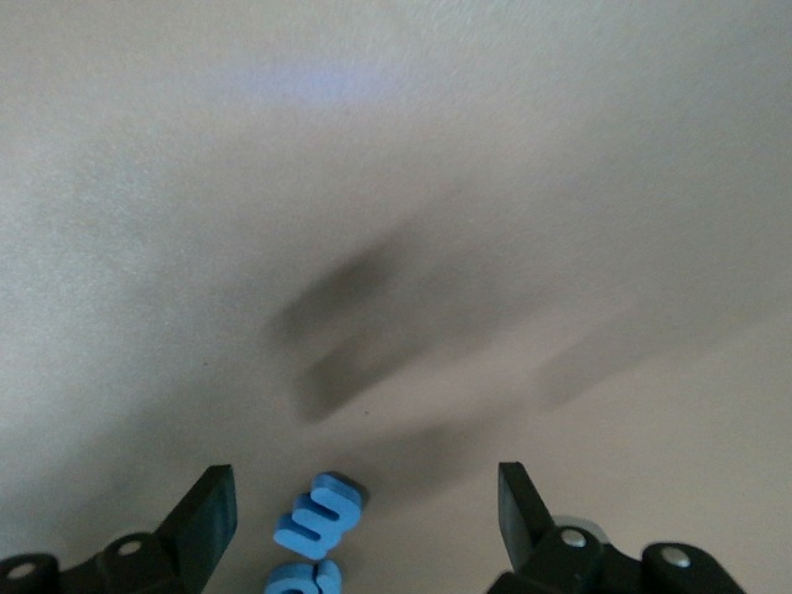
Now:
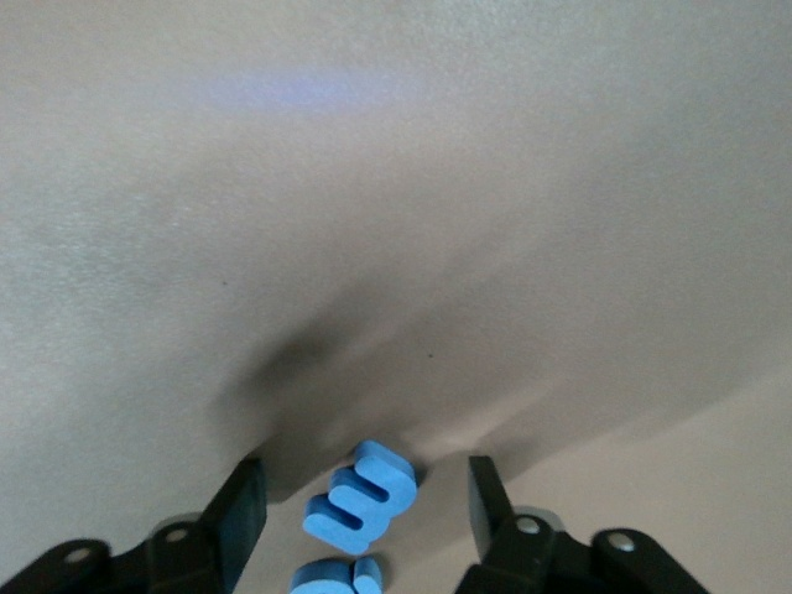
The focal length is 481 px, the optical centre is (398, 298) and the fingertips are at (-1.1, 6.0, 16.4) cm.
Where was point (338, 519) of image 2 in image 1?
[300, 533]
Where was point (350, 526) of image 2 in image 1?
[311, 538]
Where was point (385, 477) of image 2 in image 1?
[336, 503]
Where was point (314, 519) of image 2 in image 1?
[281, 533]
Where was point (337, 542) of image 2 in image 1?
[300, 550]
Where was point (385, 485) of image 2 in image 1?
[336, 509]
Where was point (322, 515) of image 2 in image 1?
[287, 530]
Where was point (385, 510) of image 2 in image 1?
[337, 527]
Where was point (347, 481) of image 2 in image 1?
[306, 506]
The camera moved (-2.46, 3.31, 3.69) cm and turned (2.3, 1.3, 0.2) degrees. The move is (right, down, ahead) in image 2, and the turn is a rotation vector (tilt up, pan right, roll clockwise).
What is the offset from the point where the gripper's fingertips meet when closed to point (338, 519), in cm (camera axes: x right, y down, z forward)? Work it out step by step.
Match in image 1: (300, 533)
Lens distortion: small
Without the rotation = (300, 533) rotated by (-2.3, -1.3, -0.2) degrees = (287, 559)
Parallax in x = 287 - 338 = -51 px
Pixels from centre = 287 - 398 = -111 px
Depth = (focal length * move right - pixels from centre * move ahead) / parallax = (481 * (-2.46) - (-111) * 3.69) / (-51) = (-1183.26 - (-409.59)) / (-51) = -773.67 / (-51) = 15.2 cm
Right of the camera = (x - centre x) * depth / focal length = (338 - 398) * 15.2 / 481 = -1.9 cm
Down from the camera = (y - centre y) * depth / focal length = (519 - 298) * 15.2 / 481 = 7.0 cm
From the fingertips = (right, down, depth) - fingertips = (-1.9, 7.0, 15.2) - (-1.1, 6.0, 16.4) = (-0.8, 1.0, -1.2) cm
If I closed now, would that point be between the fingertips? yes
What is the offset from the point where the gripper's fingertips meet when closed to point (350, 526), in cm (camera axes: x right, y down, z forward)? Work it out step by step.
Match in image 1: (311, 538)
Lens distortion: small
Without the rotation = (311, 538) rotated by (-2.3, -1.3, -0.2) degrees = (299, 564)
Parallax in x = 299 - 350 = -51 px
Pixels from centre = 299 - 398 = -99 px
Depth = (focal length * move right - pixels from centre * move ahead) / parallax = (481 * (-2.46) - (-99) * 3.69) / (-51) = (-1183.26 - (-365.31)) / (-51) = -817.95 / (-51) = 16.0 cm
Right of the camera = (x - centre x) * depth / focal length = (350 - 398) * 16.0 / 481 = -1.6 cm
Down from the camera = (y - centre y) * depth / focal length = (526 - 298) * 16.0 / 481 = 7.6 cm
From the fingertips = (right, down, depth) - fingertips = (-1.6, 7.6, 16.0) - (-1.1, 6.0, 16.4) = (-0.5, 1.6, -0.4) cm
If I closed now, would that point be between the fingertips? maybe
